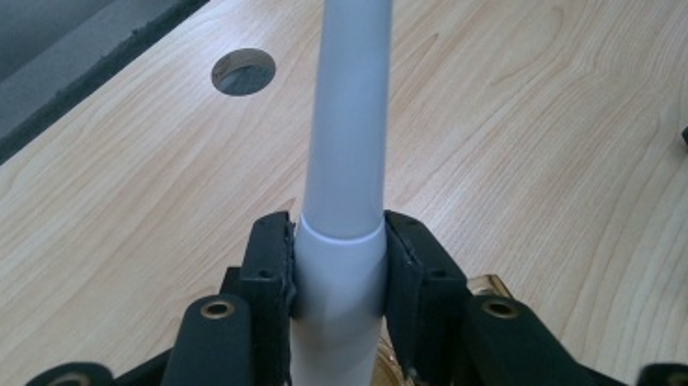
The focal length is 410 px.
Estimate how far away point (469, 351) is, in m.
0.069
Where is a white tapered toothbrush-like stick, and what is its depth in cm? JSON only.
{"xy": [339, 242], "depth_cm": 8.7}
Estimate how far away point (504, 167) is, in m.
0.245
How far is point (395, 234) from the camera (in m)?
0.094
